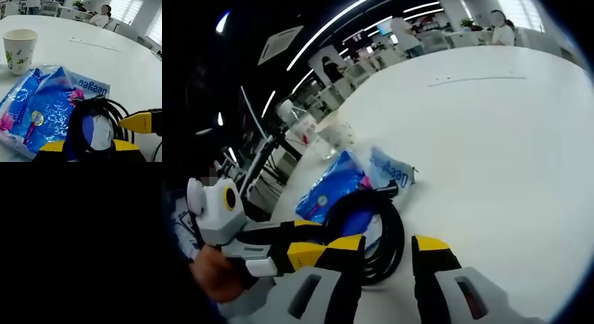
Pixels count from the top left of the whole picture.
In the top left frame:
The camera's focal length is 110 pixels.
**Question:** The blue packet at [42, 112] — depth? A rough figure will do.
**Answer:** 13 centimeters

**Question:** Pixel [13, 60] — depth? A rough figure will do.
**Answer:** 17 centimeters

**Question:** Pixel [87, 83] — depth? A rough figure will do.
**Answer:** 20 centimeters

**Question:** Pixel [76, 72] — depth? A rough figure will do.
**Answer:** 27 centimeters

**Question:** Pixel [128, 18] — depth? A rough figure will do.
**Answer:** 295 centimeters

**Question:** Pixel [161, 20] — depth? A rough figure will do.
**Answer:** 187 centimeters

